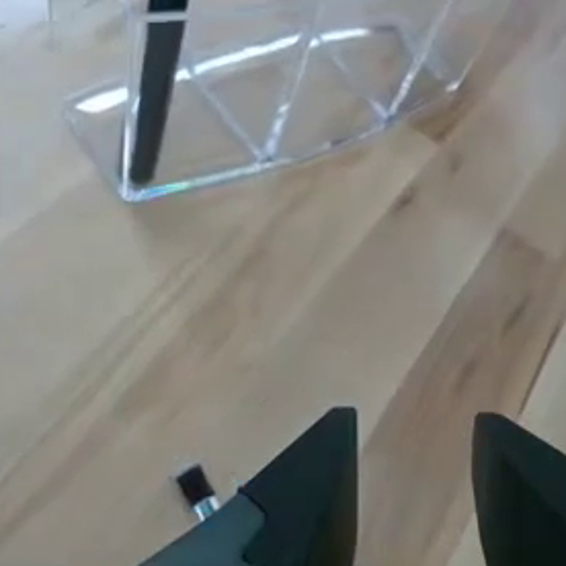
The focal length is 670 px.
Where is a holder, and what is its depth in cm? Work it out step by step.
Position in the image: (251, 58)
Edge pixels: (78, 77), (462, 77)
Apparent span = 462 - 78 = 384 px
Physical span ≈ 18.1 cm
Depth = focal length · physical span / apparent span = 670 · 18.1 / 384 = 31.6 cm
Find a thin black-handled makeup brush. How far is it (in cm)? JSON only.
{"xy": [191, 480], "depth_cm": 19.6}
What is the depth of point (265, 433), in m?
0.213
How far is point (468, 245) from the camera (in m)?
0.283
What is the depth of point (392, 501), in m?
0.216
